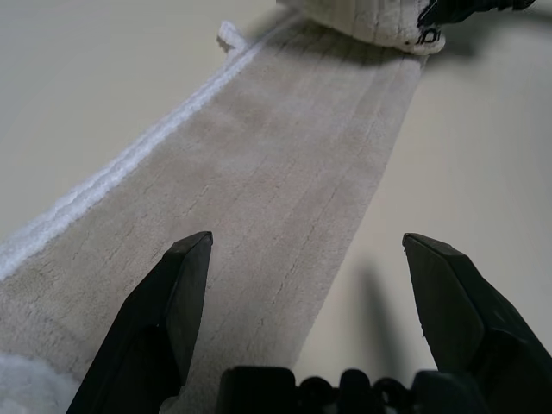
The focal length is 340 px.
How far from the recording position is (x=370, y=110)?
223 millimetres

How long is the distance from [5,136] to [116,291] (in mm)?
130

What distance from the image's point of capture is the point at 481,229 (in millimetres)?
176

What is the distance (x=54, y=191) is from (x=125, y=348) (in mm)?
139

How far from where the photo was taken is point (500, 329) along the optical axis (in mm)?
72

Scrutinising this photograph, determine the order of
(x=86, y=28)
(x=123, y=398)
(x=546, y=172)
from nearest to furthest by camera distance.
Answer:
(x=123, y=398)
(x=546, y=172)
(x=86, y=28)

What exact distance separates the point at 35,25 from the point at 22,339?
0.841 ft

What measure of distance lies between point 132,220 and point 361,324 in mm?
115

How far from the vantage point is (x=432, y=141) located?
8.36 inches

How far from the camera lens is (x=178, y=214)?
16.6cm

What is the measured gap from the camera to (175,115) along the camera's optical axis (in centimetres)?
21.1

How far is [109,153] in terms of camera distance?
19.2 centimetres

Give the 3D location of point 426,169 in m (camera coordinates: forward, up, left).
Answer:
(0.199, 0.023, -0.088)

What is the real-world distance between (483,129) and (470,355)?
190 millimetres

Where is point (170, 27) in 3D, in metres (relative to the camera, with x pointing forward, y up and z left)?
(0.275, 0.148, 0.086)

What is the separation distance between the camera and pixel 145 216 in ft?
0.537

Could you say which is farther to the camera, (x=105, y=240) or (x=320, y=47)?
(x=320, y=47)

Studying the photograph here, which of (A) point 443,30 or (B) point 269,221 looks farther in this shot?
(A) point 443,30

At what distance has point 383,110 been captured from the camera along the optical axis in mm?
225

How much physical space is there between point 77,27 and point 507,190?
1.079ft

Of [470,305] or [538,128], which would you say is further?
[538,128]

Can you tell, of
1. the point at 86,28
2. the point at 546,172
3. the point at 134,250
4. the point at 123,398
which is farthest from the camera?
the point at 86,28

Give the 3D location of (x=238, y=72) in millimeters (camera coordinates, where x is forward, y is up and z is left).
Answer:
(239, 96, 26)
